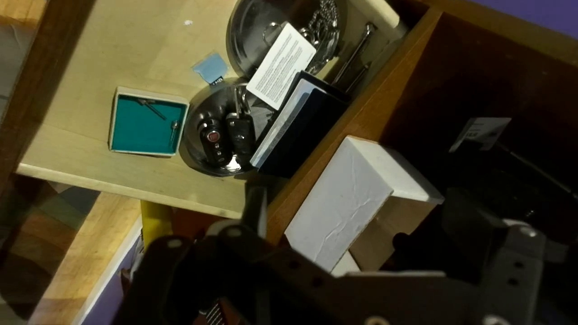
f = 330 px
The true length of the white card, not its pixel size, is 8.5 centimetres.
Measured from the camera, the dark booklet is 39.6 centimetres away.
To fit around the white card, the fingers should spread 4.3 centimetres.
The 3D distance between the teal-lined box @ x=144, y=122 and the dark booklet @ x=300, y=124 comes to 17.5 centimetres.
